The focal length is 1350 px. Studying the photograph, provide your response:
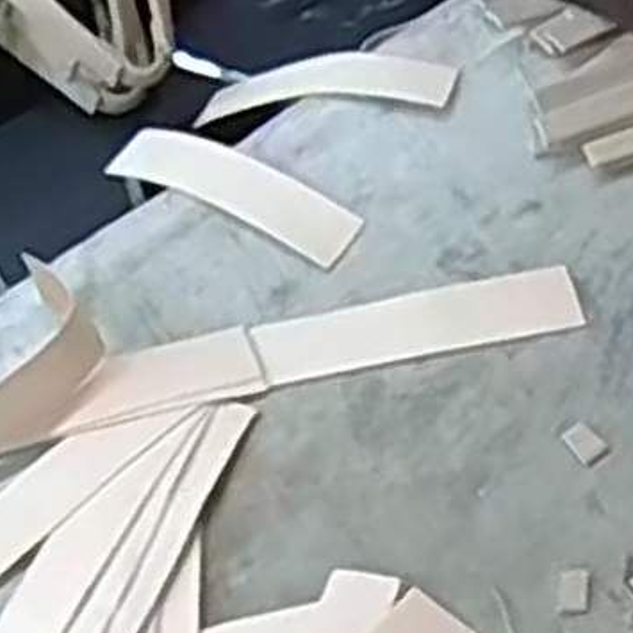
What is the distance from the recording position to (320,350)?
353 mm

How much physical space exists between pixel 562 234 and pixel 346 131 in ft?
0.233

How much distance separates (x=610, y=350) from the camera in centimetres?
34.2

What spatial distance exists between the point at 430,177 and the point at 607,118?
2.03 inches

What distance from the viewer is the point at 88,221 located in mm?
415

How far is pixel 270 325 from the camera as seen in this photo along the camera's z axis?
0.359 m

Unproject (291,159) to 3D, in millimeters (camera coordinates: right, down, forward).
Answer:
(-7, -45, 387)

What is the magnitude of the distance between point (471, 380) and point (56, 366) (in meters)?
0.106

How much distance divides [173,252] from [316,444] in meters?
0.072

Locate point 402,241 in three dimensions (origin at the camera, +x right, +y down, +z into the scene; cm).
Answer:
(2.3, -2.0, 36.8)

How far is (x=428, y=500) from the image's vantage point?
328 mm

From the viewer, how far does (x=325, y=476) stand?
0.336 m

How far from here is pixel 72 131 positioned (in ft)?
1.441

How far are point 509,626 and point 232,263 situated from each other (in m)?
0.126

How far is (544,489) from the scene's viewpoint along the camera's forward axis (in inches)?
12.82

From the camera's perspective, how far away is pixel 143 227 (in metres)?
0.382

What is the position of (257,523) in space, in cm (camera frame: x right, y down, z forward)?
(-1.4, 5.0, 33.2)
